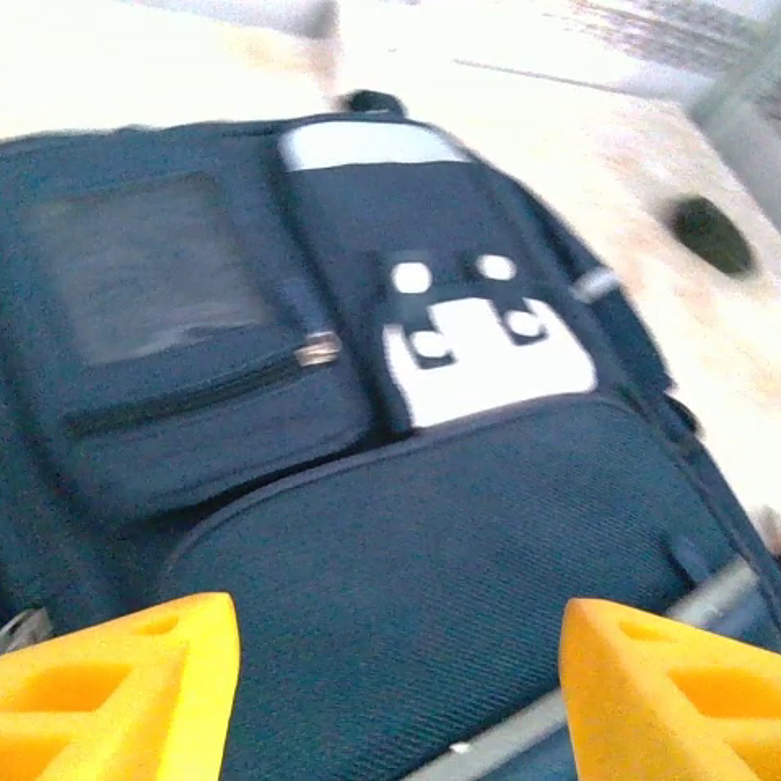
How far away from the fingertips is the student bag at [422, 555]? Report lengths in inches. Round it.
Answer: About 5 inches straight-line.
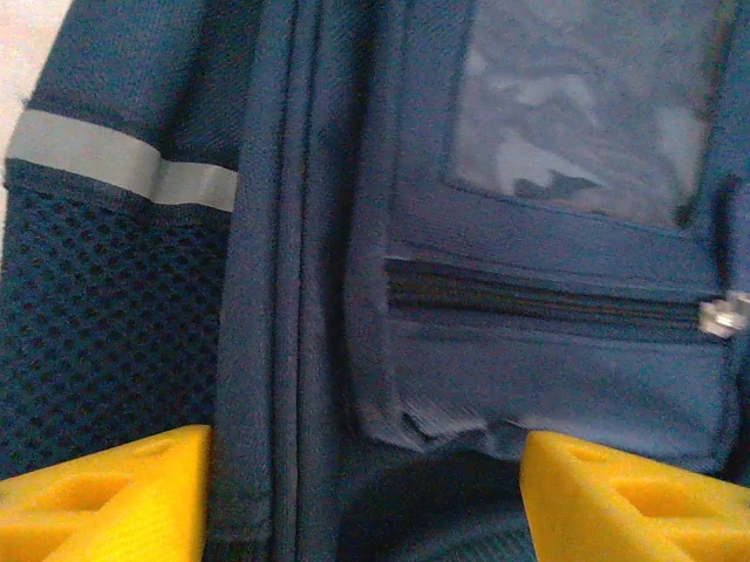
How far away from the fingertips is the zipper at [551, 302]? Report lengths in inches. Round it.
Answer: About 2 inches straight-line.
